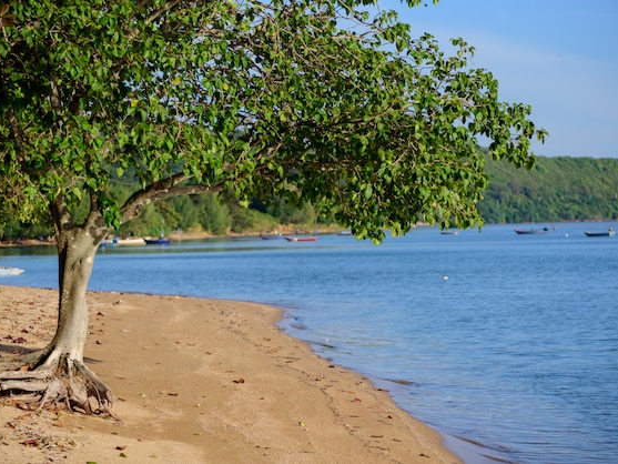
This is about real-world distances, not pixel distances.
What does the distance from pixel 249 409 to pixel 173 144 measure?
19.9ft

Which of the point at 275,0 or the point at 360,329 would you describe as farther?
the point at 360,329

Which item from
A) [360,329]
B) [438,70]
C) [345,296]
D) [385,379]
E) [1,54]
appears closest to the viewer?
[1,54]

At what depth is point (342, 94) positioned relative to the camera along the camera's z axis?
13.5 metres

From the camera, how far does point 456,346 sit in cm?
2824

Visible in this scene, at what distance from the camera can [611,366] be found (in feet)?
79.8

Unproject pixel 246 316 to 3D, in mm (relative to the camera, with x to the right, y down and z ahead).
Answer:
(-2592, 3541, 35836)

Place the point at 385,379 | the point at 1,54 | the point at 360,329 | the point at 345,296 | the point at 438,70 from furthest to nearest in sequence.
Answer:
the point at 345,296
the point at 360,329
the point at 385,379
the point at 438,70
the point at 1,54

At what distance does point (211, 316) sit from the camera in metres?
34.3

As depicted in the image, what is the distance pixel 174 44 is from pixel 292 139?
2.28m

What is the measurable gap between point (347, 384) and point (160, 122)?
383 inches

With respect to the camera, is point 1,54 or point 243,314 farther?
point 243,314

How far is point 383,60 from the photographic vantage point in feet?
43.8

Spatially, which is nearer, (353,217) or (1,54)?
(1,54)

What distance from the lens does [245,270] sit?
76.7 metres

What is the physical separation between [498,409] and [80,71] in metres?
11.9

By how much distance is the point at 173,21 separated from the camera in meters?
13.2

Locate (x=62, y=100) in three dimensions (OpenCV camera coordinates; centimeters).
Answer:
(-371, -198, 1295)

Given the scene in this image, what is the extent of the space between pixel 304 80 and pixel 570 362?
1538cm

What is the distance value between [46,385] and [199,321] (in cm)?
1925

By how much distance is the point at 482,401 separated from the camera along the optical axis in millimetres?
19312

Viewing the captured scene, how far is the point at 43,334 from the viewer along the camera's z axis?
22591 mm

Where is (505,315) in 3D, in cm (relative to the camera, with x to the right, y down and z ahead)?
(880, 375, 3840)
